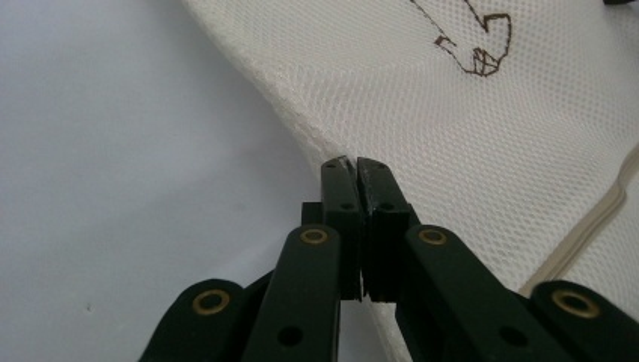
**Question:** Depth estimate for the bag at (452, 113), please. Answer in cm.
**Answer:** 17.4cm

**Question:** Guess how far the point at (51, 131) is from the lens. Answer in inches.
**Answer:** 4.7in

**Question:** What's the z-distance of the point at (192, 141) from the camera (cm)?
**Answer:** 13.1cm

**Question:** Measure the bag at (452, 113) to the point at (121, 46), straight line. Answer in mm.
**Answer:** 160mm

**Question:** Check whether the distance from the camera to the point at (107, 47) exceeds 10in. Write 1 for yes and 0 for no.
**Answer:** 0

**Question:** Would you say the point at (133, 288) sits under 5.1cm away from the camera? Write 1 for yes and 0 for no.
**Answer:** 0

